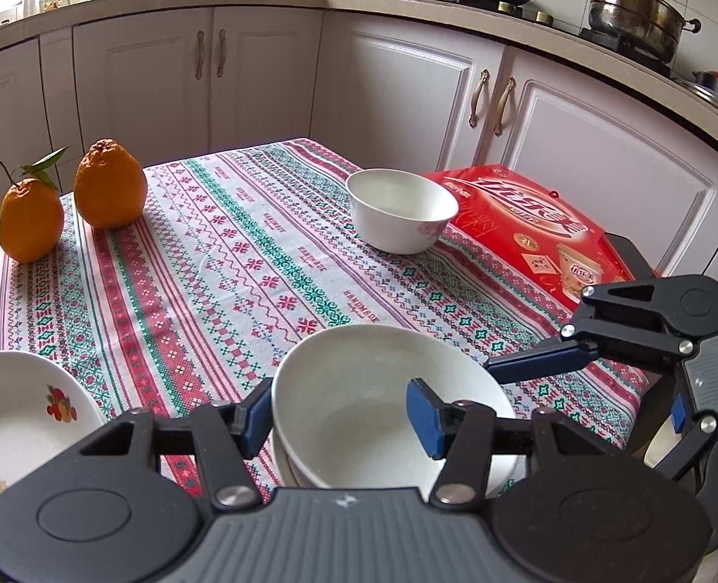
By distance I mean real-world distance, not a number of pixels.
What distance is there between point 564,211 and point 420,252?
1.223 feet

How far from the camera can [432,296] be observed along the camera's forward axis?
323 mm

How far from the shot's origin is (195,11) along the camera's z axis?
687 mm

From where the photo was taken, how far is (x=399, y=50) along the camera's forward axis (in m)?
0.819

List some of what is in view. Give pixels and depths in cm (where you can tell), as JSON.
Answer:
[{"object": "red box", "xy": [541, 227], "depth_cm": 49.9}, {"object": "smaller white bowl", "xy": [400, 212]}, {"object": "fruit-printed white plate", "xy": [0, 437]}]

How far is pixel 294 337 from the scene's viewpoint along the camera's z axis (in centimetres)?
26.4

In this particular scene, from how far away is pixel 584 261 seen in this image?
460mm

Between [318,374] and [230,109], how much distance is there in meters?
1.044

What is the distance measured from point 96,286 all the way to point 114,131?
75.8 centimetres

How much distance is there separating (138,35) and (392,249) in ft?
2.846

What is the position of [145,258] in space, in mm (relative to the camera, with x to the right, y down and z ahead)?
(-192, -30, 297)

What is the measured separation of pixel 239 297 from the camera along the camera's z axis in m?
0.284

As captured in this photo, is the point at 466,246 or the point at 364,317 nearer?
the point at 364,317

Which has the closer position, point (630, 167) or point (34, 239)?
point (34, 239)

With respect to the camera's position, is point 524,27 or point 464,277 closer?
point 464,277

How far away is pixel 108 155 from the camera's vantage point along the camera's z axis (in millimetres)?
275

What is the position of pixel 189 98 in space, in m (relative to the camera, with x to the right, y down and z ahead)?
(-0.459, -0.532, 0.849)

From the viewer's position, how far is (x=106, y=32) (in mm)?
563
